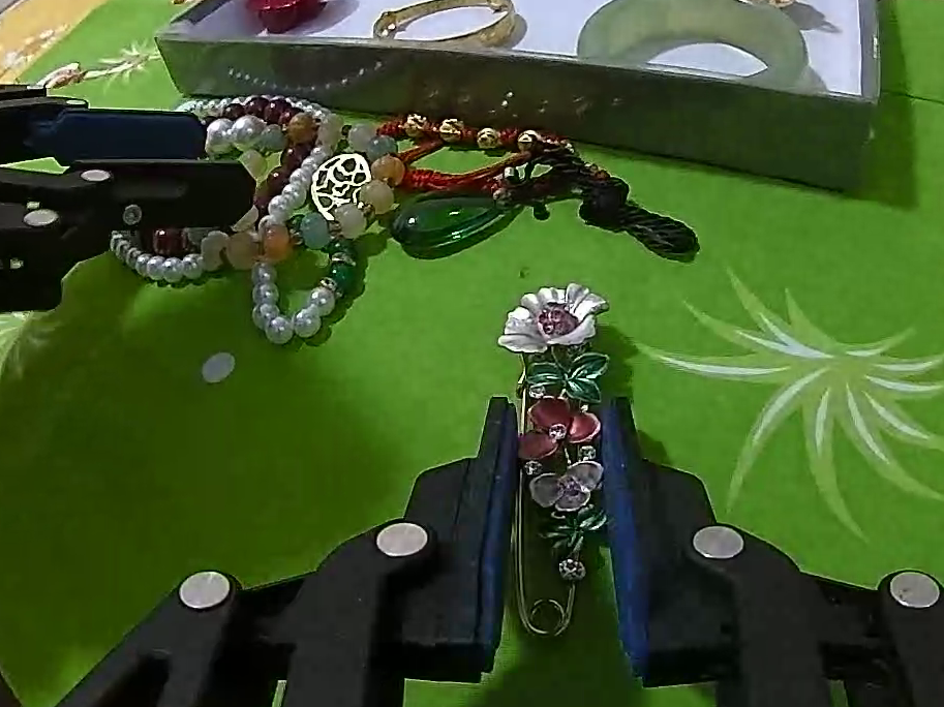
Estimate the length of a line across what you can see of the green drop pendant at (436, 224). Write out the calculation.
Physical size ≈ 3.3 cm
Edge pixels: (393, 238), (506, 203)
Size in pixels = √((506 - 393)² + (238 - 203)²) = 118 px
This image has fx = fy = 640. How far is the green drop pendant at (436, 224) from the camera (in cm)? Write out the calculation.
Depth = focal length × physical size / size in pixels = 640 × 3.3 / 118 = 17.9 cm
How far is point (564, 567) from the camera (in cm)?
10.8
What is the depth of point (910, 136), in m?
0.187
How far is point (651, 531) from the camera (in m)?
0.080
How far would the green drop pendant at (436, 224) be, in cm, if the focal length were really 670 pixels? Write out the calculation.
Depth = focal length × physical size / size in pixels = 670 × 3.3 / 118 = 18.7 cm
